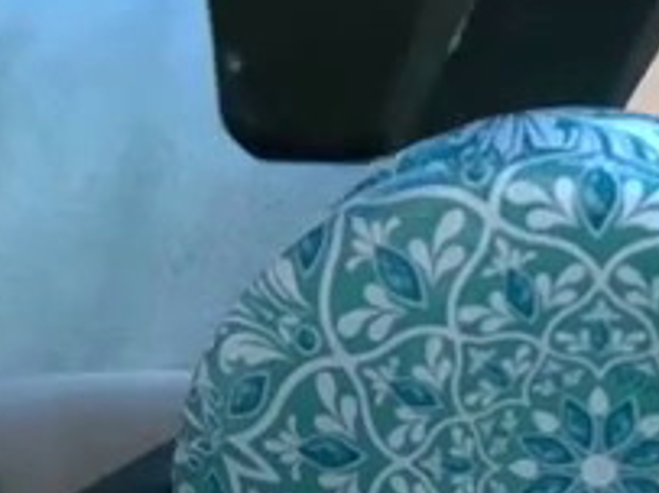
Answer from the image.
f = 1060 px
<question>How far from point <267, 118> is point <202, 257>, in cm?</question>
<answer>Roughly 151.6 centimetres.</answer>
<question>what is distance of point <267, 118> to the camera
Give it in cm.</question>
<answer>Close to 7.3 centimetres.</answer>
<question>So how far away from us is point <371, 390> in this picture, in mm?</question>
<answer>The camera is 80 millimetres from point <371, 390>.</answer>
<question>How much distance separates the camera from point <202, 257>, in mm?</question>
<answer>The depth is 1579 millimetres.</answer>
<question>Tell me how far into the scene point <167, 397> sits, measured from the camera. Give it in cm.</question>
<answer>Depth: 72.4 centimetres.</answer>
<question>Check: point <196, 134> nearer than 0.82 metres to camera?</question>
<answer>No.</answer>
